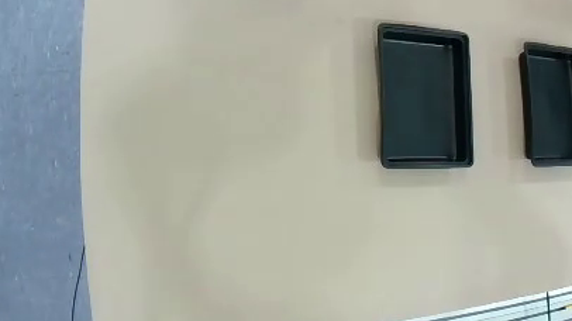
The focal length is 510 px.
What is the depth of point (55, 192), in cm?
130.1
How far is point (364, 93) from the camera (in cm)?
65.5
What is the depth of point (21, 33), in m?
1.248
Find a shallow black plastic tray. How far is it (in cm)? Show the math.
Pixel: (426, 62)
Edge pixels: (424, 29), (426, 167)
Size in the image = √((426 − 424)² + (167 − 29)²) = 138 px
True size ≈ 18.8 cm
Depth = focal length × true size / size in the image = 510 × 18.8 / 138 = 69.5 cm
